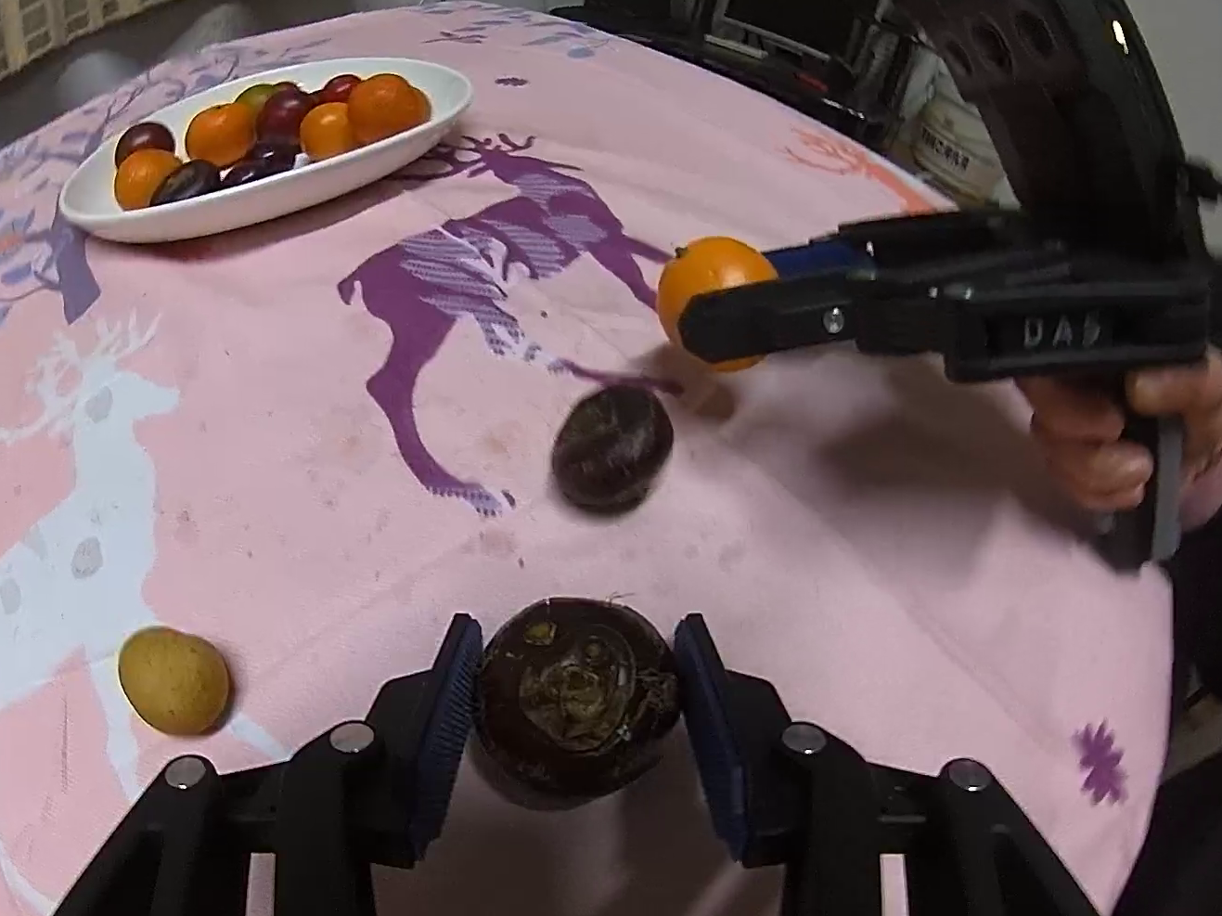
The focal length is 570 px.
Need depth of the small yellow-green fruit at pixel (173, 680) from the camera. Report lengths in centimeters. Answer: 9.5 centimeters.
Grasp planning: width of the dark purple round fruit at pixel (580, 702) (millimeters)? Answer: 39 millimeters.
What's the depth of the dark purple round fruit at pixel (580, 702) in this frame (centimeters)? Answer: 10.0 centimeters.
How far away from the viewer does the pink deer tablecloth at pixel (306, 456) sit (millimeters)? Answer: 155 millimeters.
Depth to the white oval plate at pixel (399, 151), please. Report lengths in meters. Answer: 0.219 meters.
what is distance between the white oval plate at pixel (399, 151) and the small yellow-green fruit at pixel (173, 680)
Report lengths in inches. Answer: 9.1 inches.
